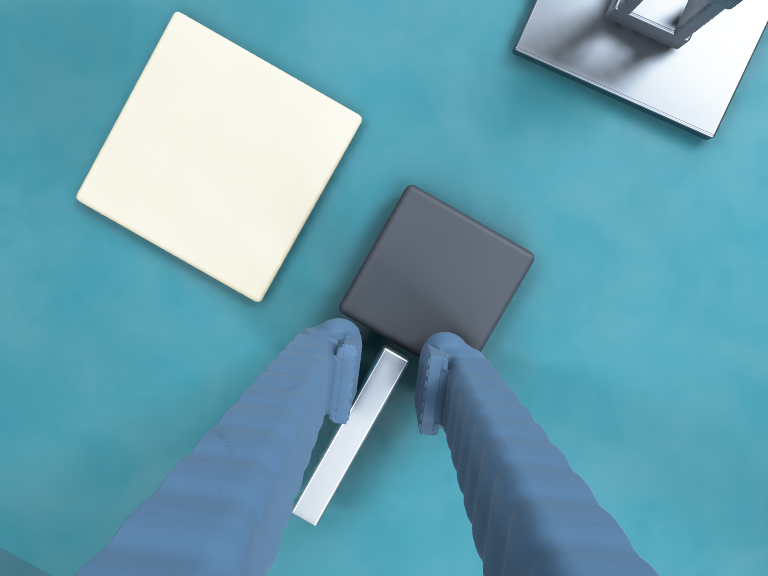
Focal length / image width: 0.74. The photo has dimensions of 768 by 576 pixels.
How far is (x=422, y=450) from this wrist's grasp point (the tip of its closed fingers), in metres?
0.062

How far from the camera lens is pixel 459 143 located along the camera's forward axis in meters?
0.324

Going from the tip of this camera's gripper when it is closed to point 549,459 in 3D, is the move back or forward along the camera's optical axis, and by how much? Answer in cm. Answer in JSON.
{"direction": "back", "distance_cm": 14.4}

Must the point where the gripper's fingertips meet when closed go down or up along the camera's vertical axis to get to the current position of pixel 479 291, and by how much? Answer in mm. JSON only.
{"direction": "up", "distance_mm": 43}

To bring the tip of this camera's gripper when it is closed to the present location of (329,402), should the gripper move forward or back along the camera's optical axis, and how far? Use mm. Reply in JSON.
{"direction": "back", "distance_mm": 34}

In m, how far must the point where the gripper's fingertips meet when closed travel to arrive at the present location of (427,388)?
0.038

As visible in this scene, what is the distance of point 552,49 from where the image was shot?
0.313 m

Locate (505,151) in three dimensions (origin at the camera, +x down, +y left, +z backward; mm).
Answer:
(-77, -68, -324)

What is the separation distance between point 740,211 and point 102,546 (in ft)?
1.357

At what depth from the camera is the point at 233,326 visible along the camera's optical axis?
0.331 meters

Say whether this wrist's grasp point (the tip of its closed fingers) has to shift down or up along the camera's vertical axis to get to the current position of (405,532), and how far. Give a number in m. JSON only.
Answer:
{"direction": "down", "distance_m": 0.097}

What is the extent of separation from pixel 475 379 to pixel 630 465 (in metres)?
0.153

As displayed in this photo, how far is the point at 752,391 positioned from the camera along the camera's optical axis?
0.327 metres

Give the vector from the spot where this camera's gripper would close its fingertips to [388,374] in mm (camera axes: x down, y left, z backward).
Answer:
(1, 0, -4)

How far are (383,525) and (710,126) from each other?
288mm

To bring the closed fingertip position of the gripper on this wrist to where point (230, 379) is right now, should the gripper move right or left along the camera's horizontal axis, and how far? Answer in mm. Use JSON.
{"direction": "left", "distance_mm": 91}

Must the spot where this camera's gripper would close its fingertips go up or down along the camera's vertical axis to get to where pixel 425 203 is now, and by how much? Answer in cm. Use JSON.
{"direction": "up", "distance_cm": 9.0}

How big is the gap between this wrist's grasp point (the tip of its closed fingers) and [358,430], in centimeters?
3.4

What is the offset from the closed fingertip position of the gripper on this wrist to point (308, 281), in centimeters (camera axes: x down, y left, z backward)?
(-4.8, 4.5, -2.9)

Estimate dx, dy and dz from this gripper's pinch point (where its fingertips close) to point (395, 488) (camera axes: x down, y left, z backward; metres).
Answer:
(0.071, -0.004, -0.034)
